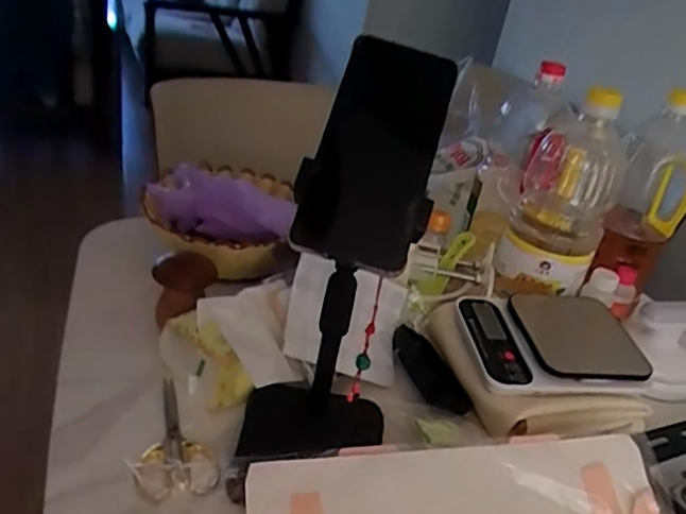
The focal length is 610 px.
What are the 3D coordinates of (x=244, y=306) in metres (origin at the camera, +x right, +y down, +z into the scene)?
(-0.089, 0.045, 0.557)

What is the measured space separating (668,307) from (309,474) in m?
0.444

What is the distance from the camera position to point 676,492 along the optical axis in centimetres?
54.5

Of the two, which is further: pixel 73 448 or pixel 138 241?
pixel 138 241

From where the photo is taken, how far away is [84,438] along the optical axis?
0.495 metres

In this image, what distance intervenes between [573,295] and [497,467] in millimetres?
288

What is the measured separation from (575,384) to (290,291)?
28.1cm

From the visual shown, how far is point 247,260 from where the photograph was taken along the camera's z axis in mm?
666

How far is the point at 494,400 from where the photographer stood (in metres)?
0.568

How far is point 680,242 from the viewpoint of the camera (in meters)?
1.113

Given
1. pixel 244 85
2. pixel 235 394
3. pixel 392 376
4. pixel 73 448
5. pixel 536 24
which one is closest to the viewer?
pixel 73 448

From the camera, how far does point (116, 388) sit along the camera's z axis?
549 millimetres

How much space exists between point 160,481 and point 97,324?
23.3cm

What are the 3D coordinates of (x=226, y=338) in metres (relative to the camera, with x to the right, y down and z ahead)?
(-0.100, 0.070, 0.528)

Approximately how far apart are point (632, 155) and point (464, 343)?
305mm

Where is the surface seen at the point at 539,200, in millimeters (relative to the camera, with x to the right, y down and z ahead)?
(234, -68, 729)

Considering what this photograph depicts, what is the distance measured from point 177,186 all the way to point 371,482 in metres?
0.430

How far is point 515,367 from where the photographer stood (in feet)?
1.894

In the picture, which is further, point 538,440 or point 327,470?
point 538,440

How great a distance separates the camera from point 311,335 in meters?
0.557

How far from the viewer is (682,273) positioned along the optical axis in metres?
1.093

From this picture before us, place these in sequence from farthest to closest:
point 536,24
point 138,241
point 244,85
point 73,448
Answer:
point 536,24, point 244,85, point 138,241, point 73,448

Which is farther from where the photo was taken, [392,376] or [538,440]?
[392,376]
